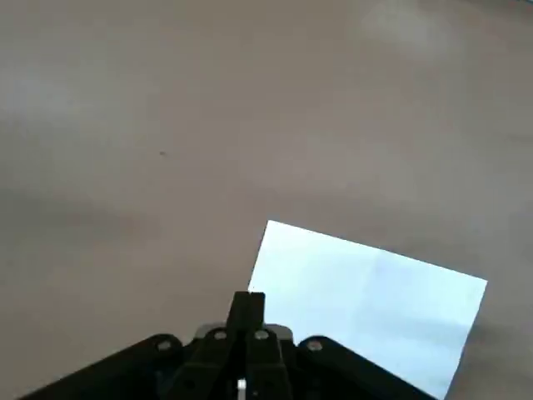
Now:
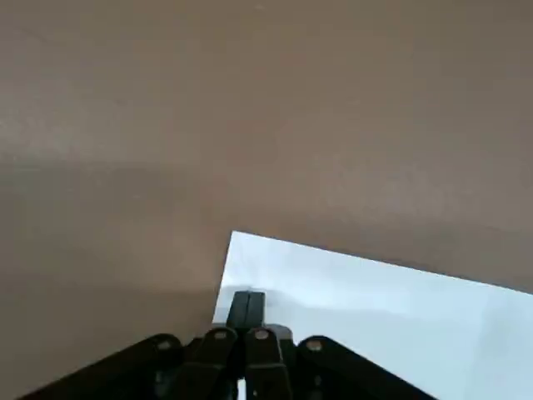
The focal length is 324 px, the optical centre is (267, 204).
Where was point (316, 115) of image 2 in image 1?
[304, 172]
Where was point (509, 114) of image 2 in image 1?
[389, 176]
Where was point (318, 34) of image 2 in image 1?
[308, 136]
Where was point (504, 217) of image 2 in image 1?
[382, 221]
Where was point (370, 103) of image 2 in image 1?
[328, 168]
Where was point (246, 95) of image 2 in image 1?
[274, 162]
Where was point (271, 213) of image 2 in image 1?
[282, 215]
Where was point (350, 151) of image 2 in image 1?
[318, 189]
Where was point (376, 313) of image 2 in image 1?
[323, 259]
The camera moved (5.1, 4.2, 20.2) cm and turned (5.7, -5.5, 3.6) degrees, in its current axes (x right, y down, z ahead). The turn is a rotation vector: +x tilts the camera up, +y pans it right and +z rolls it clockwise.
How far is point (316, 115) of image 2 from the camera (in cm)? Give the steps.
Same point in image 1: (304, 172)
Lens distortion: small
Corrected for the turn = (304, 172) rotated by (-5.7, 5.5, -3.6) degrees = (335, 201)
Shift in y = 201 - 115 = 86 px
Pixels from centre = 201 - 204 = -3 px
Depth = (focal length * move down - pixels from centre * move ahead) / shift = (324 * 4.2 - (-3) * 20.2) / 86 = (1360.8 - (-60.6)) / 86 = 1421.4 / 86 = 16.5 cm
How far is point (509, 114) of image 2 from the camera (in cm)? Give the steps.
Same point in image 1: (389, 176)
Lens distortion: small
Corrected for the turn = (389, 176) rotated by (-5.7, 5.5, -3.6) degrees = (424, 199)
Shift in x = 424 - 509 = -85 px
Pixels from centre = 424 - 267 = 157 px
Depth = (focal length * move right - pixels from centre * move ahead) / shift = (324 * 5.1 - 157 * 20.2) / (-85) = (1652.4 - 3171.4) / (-85) = -1519 / (-85) = 17.9 cm
